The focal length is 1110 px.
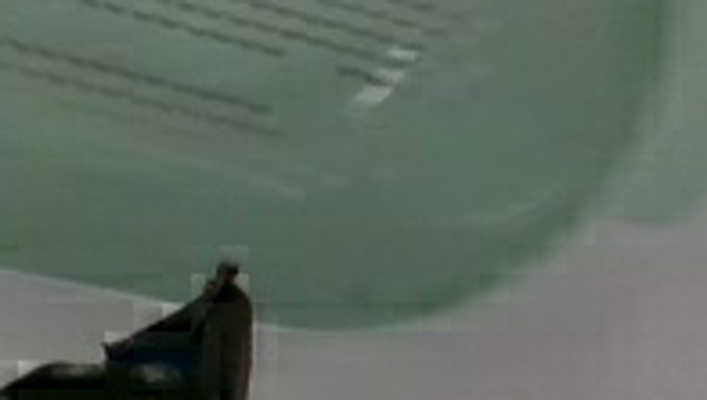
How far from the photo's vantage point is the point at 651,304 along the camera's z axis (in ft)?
1.068

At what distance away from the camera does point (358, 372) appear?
12.85 inches

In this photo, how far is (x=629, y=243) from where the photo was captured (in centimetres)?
32.4

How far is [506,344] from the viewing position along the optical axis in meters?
0.326

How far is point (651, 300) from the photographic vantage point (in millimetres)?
325
